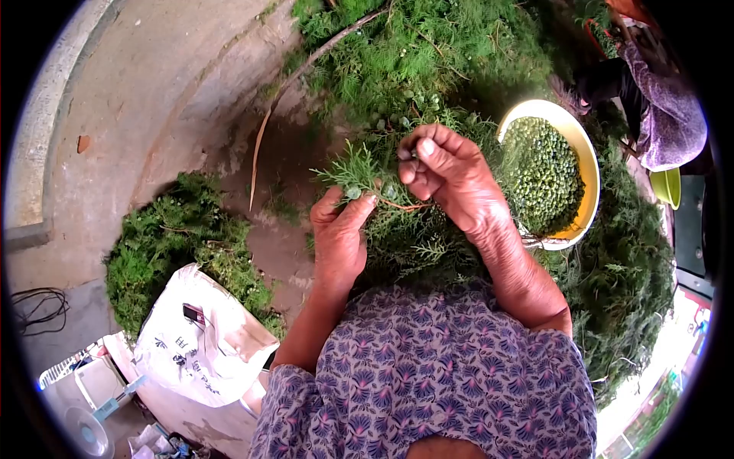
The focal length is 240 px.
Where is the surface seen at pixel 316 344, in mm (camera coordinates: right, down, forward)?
(-59, 148, 271)

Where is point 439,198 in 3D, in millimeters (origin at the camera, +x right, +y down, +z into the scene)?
(82, -32, 239)

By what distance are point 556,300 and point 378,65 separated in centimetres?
77.3

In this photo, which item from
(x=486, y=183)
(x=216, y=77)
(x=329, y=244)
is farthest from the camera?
(x=216, y=77)

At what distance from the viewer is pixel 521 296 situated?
0.224 meters

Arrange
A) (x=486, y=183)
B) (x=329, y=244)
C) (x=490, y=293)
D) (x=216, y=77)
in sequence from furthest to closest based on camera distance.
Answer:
(x=216, y=77), (x=490, y=293), (x=329, y=244), (x=486, y=183)

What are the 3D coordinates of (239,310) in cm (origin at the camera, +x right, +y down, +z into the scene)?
(-46.4, 31.2, 76.4)

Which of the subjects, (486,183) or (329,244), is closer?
(486,183)

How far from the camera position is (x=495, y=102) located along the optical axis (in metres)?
0.651

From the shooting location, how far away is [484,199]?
0.640ft

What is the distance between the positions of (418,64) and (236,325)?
3.626 ft

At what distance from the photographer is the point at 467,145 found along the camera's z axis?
204mm

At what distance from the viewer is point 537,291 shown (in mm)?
213

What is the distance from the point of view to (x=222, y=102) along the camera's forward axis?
705 millimetres

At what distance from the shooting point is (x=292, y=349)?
0.278 metres

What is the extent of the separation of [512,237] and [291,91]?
86.4 centimetres

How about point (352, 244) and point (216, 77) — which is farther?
point (216, 77)

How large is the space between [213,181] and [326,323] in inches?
33.84

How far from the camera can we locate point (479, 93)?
644 mm

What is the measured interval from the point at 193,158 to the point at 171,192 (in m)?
0.179

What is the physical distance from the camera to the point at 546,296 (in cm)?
21.1

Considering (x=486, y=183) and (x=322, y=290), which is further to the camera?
(x=322, y=290)

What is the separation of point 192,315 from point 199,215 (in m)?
0.389
